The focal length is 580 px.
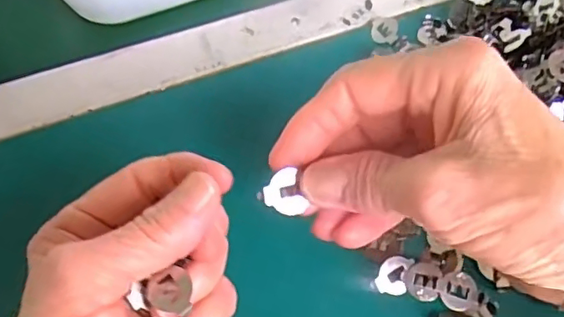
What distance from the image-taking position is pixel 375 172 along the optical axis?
20.2cm

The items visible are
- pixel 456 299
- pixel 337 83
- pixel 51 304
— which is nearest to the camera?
pixel 51 304

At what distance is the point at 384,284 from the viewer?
26.4 cm

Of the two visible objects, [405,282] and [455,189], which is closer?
[455,189]

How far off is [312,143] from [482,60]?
0.222 feet

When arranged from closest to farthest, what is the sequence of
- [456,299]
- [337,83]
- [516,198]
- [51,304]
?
[516,198] → [51,304] → [337,83] → [456,299]

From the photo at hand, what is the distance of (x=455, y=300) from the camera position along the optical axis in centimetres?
25.9

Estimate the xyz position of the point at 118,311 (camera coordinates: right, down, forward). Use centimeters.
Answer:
(-5.6, 5.2, 19.7)

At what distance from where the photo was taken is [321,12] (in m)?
0.37

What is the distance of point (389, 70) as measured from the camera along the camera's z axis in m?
0.20

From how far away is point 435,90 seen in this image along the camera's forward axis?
0.19 metres

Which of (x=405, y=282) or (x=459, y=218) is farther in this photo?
(x=405, y=282)

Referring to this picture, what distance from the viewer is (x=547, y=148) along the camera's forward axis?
171 millimetres

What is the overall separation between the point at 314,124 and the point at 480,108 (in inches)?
2.43

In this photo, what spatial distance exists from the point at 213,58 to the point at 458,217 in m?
0.21

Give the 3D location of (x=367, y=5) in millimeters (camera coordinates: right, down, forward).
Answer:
(54, -97, 366)

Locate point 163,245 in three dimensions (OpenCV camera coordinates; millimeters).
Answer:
(-41, 30, 201)

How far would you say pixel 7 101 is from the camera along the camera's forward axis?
340 mm

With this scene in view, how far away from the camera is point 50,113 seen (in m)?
0.34

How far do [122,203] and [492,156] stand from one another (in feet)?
0.46

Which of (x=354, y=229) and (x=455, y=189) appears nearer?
(x=455, y=189)

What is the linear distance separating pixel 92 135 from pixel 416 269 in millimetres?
199

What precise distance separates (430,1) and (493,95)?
8.05 inches
